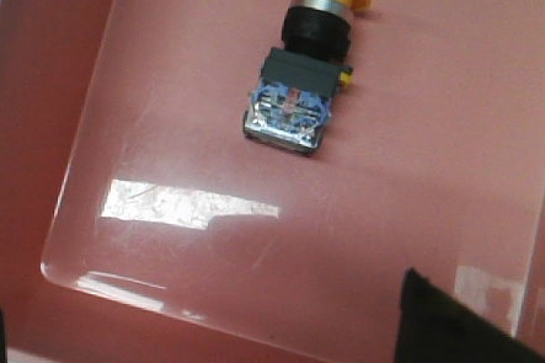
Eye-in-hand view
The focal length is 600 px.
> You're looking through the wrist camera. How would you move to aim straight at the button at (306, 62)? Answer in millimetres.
Right 50 mm and up 22 mm.
